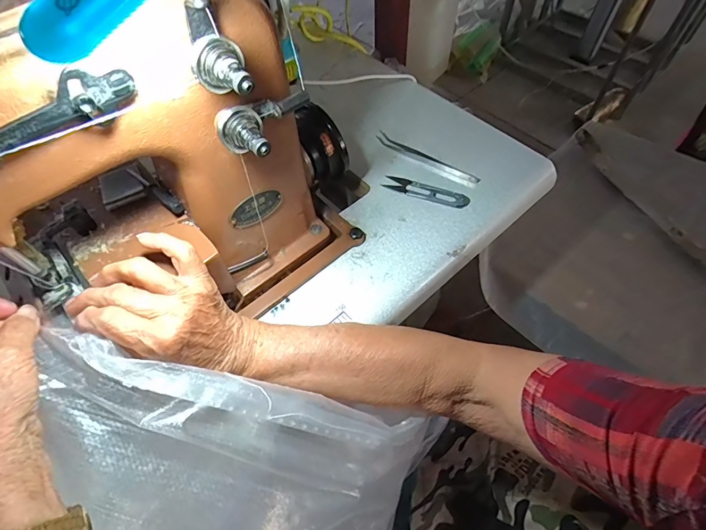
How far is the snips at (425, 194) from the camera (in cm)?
47.9
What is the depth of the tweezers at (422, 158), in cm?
51.1
